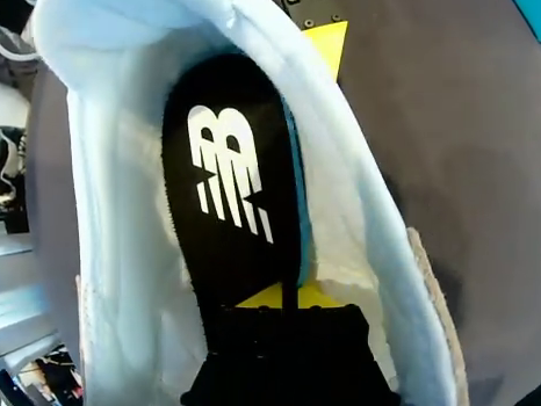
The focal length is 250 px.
Work out how far the point at x=459, y=100 is from the camera's viewpoint.
a: 2.3 cm
b: 1.1 cm
c: 4.9 cm
d: 10.5 cm
d: 10.5 cm
The point at x=308, y=28 — depth?
a: 31.4 cm
b: 7.9 cm
c: 12.5 cm
d: 19.8 cm
c: 12.5 cm
Find the distance between the point at x=460, y=73 and the camera.
a: 10.2 cm
b: 5.0 cm
c: 2.5 cm
d: 20.8 cm
a: 10.2 cm
